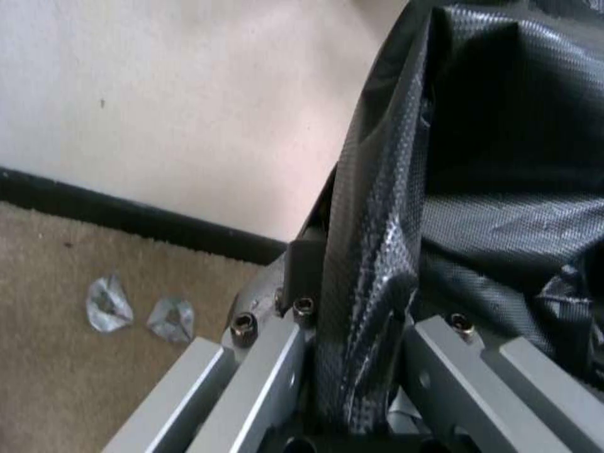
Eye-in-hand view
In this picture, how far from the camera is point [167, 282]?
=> About 17.3 inches.
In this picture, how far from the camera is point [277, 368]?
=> About 3.1 inches.
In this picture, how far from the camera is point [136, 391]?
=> About 14.7 inches.
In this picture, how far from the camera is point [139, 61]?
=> About 10.9 inches.
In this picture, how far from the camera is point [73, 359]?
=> About 13.9 inches.
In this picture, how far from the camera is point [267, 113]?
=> About 12.9 inches.
